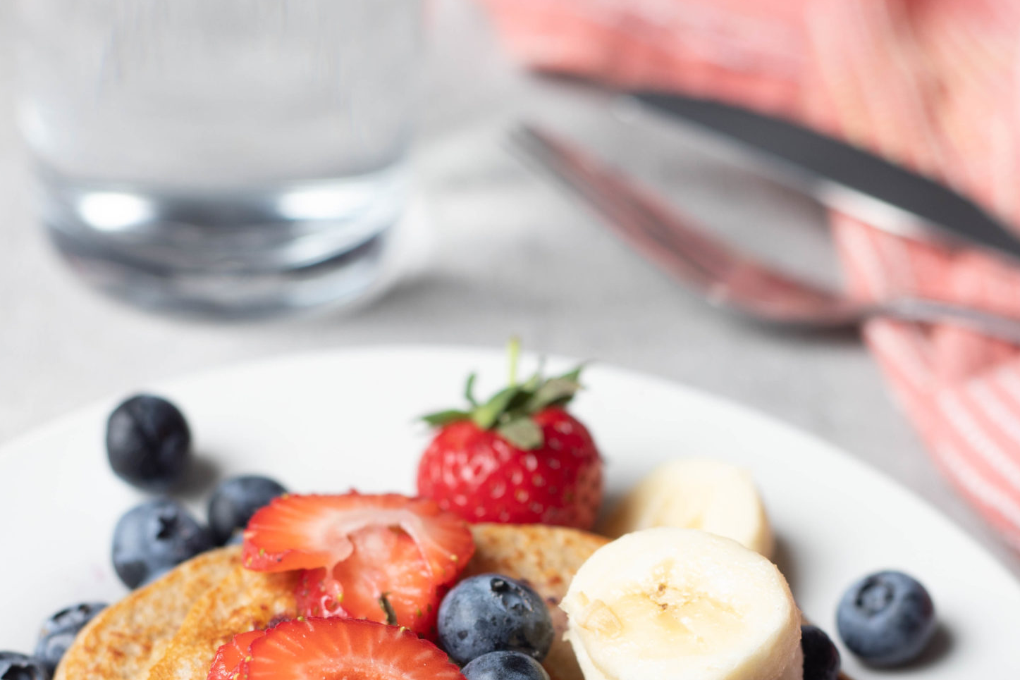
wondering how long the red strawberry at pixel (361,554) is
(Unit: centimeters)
Based on the photo, the length of the red strawberry at pixel (361,554) is estimated at 3.1 centimeters.
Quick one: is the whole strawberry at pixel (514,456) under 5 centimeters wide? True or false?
True
